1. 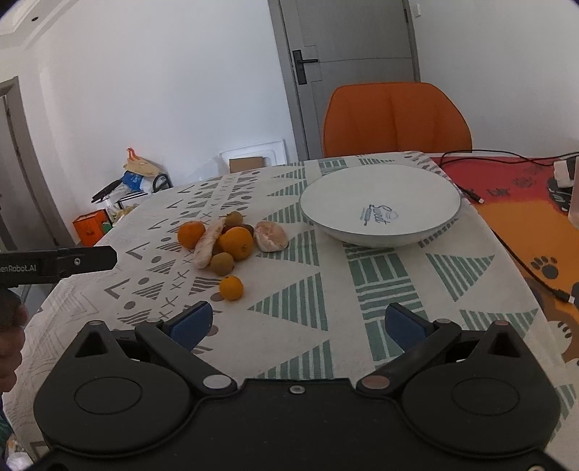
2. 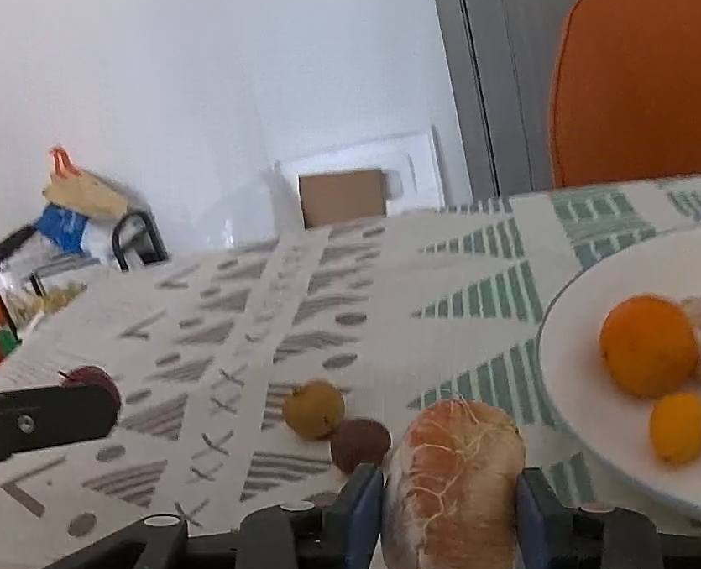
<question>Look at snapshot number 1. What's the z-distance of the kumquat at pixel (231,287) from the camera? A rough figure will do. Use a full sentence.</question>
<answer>In camera coordinates, the kumquat at pixel (231,287) has a depth of 260 millimeters.</answer>
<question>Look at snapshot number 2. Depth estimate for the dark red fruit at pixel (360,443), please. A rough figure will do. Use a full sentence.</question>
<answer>The camera sees the dark red fruit at pixel (360,443) at a depth of 246 millimeters.</answer>
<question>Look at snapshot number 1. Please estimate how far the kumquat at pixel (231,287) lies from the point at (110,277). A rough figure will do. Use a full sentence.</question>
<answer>Going straight from the kumquat at pixel (231,287) to the point at (110,277) covers 234 millimeters.</answer>
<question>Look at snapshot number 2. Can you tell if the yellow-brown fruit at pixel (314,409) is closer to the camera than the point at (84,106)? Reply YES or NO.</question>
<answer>YES.</answer>
